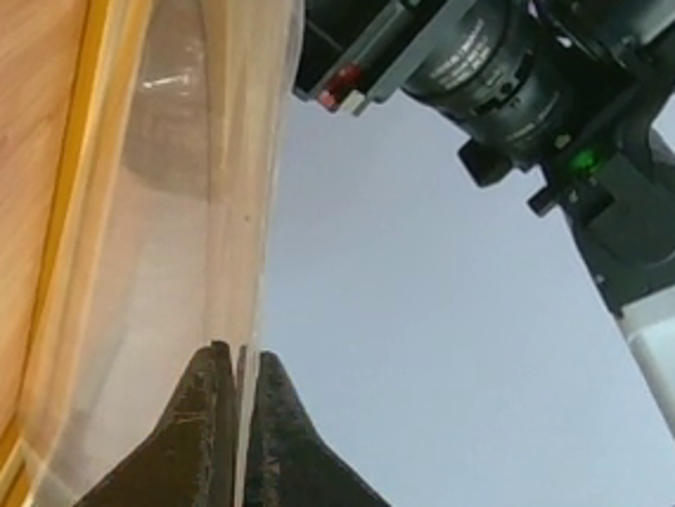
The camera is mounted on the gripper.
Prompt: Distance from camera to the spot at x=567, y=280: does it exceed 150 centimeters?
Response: Nope

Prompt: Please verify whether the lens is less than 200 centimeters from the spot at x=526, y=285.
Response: Yep

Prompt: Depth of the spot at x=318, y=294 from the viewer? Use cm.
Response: Roughly 86.1 centimeters

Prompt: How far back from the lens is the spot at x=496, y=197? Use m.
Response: Roughly 0.814 meters

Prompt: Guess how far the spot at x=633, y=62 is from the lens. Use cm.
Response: Roughly 44.1 centimeters

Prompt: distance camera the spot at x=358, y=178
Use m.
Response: Roughly 0.810 meters

